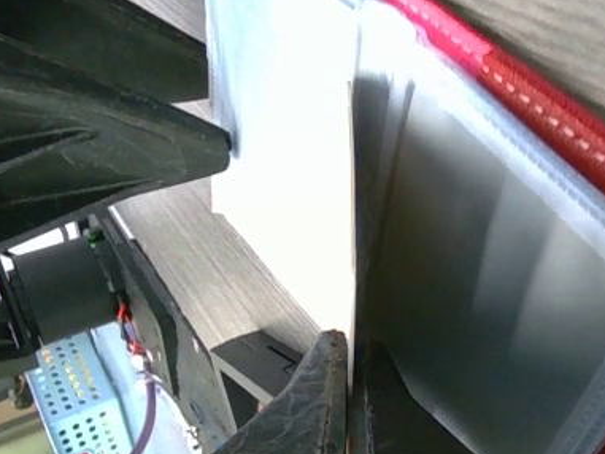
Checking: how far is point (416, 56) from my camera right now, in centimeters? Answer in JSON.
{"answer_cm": 11.7}
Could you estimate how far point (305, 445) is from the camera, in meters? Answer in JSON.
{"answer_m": 0.084}
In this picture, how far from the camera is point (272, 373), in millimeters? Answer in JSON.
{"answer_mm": 226}
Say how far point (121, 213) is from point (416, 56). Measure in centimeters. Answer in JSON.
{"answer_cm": 36.1}
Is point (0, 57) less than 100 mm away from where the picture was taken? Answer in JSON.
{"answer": false}
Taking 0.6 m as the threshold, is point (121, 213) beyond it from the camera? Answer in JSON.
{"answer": false}
